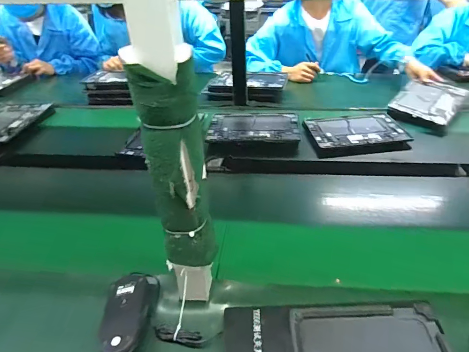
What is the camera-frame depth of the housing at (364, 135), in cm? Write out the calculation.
Edge pixels: (309, 140), (406, 132)
Physical size parallel to the image plane: about 27.3 cm
Apparent size = sqrt((406 - 309)^2 + (140 - 132)^2) = 97 px
Focal length: about 330 px
Depth = focal length * physical size / apparent size = 330 * 27.3 / 97 = 92.9 cm
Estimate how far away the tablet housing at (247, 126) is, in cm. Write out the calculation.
Edge pixels: (207, 129), (299, 128)
Physical size parallel to the image plane: about 26.1 cm
Apparent size = sqrt((299 - 207)^2 + (129 - 128)^2) = 92 px
Depth = focal length * physical size / apparent size = 330 * 26.1 / 92 = 93.6 cm
